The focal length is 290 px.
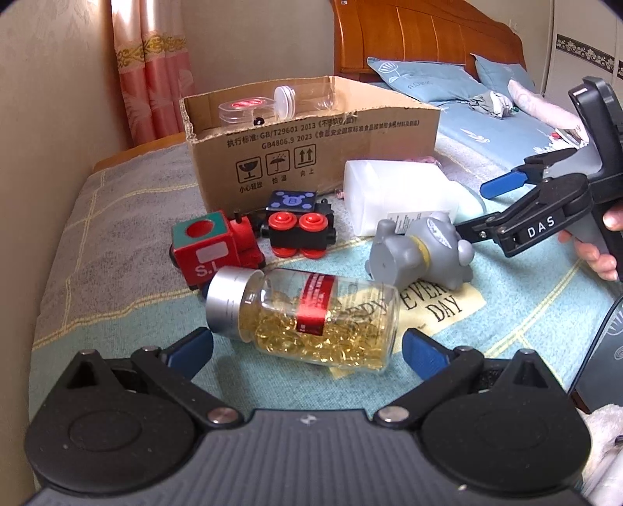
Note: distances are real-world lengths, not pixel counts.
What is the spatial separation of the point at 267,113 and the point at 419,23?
1.501m

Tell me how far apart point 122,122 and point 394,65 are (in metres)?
1.176

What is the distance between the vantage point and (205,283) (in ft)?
0.563

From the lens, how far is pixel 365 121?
230mm

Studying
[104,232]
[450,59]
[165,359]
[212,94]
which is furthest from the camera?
[450,59]

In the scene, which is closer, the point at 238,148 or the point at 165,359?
the point at 165,359

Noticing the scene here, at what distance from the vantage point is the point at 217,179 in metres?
0.206

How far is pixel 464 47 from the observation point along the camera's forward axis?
4.050ft

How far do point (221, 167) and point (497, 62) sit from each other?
2.235 m

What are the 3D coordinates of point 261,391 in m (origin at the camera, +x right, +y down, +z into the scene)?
(-0.024, 0.068, 0.139)

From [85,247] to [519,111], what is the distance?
6.368 ft

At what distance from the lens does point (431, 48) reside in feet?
3.921

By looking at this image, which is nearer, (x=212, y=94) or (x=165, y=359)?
(x=165, y=359)

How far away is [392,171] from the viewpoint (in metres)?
0.217

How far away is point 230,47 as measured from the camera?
1035 millimetres

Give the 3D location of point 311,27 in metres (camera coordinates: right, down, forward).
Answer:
(0.015, -1.157, 1.093)

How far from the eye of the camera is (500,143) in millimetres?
711

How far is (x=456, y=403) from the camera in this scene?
58mm

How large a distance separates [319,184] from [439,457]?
0.780ft

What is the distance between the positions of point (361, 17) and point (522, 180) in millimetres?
1346

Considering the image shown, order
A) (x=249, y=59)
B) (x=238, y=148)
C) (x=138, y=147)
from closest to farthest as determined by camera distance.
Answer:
(x=238, y=148), (x=138, y=147), (x=249, y=59)

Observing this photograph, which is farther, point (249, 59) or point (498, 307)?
point (249, 59)

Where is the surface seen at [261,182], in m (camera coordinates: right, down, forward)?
(-0.038, -0.064, 0.227)
